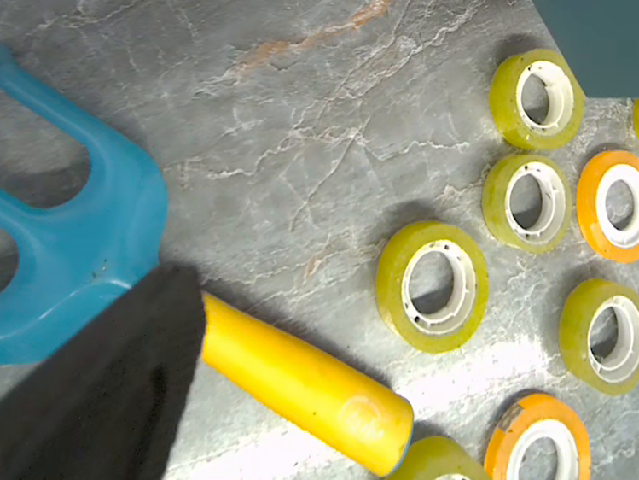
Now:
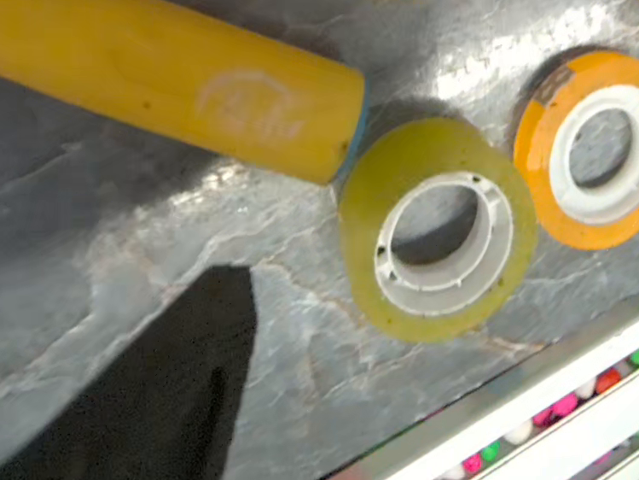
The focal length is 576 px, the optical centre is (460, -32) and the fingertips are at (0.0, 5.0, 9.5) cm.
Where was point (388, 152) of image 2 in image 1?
[415, 457]
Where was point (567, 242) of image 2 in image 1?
out of view
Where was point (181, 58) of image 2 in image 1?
[334, 386]
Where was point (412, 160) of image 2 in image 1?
[428, 464]
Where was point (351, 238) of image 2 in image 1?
out of view
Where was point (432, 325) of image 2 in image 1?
out of view
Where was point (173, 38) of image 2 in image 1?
[330, 373]
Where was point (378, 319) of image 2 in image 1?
out of view
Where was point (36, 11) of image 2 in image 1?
[274, 355]
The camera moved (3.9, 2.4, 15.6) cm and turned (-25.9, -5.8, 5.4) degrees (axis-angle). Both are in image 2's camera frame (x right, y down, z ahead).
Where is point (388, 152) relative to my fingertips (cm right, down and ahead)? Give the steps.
Match in image 1: (415, 457)
Lens distortion: small
Corrected for the turn = (415, 457) rotated by (25.9, 5.8, -5.4) degrees = (503, 116)
Shift in x = 503 - 388 = 115 px
Pixels from centre = 503 - 460 = 43 px
Depth = (focal length * move right - pixels from centre * move ahead) / shift = (576 * 3.9 - 43 * 15.6) / 115 = (2246.4 - 670.8) / 115 = 1575.6 / 115 = 13.7 cm
Right of the camera: about -1.7 cm
Down from the camera: about 4.1 cm
From the fingertips = (right, down, depth) - fingertips = (-1.7, 4.1, 13.7) - (0.0, 5.0, 9.5) = (-1.7, -0.9, 4.2) cm
Would the fingertips close on that exact spot? no
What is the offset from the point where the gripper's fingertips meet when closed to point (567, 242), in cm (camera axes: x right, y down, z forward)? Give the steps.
Match in image 1: out of view, so can't triangulate
Depth by eye: about 16.8 cm
Right of the camera: about 3.1 cm
Down from the camera: about 7.5 cm
From the fingertips = (right, down, depth) - fingertips = (3.1, 7.5, 16.8) - (0.0, 5.0, 9.5) = (3.1, 2.5, 7.3) cm
Would the fingertips close on that exact spot? no
